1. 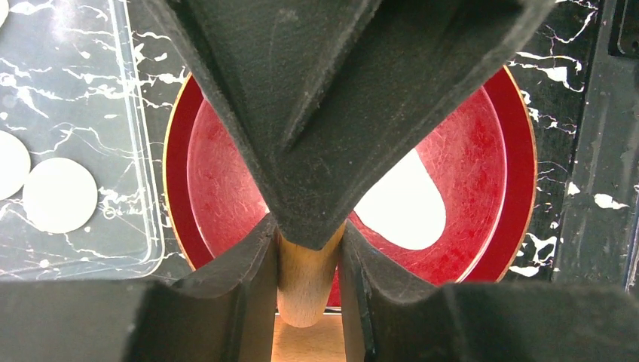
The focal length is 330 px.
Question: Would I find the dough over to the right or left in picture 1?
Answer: Left.

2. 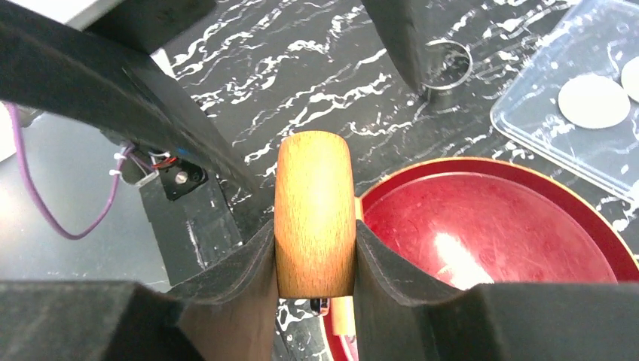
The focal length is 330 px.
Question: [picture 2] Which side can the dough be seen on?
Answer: Right.

